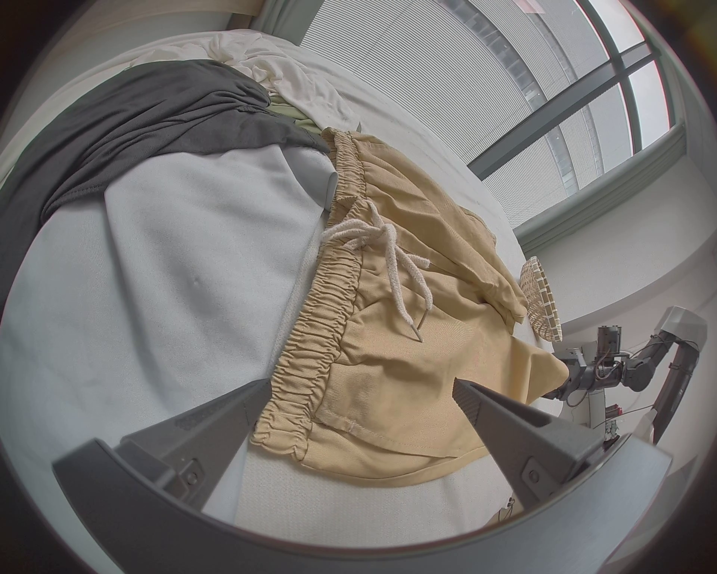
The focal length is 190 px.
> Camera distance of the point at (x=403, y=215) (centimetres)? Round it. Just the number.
18
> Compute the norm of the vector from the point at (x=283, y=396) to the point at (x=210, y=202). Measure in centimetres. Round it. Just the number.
12
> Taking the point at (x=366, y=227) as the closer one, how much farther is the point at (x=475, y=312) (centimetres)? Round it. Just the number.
9
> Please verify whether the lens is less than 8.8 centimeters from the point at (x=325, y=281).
nope
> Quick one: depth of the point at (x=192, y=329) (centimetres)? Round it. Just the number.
7
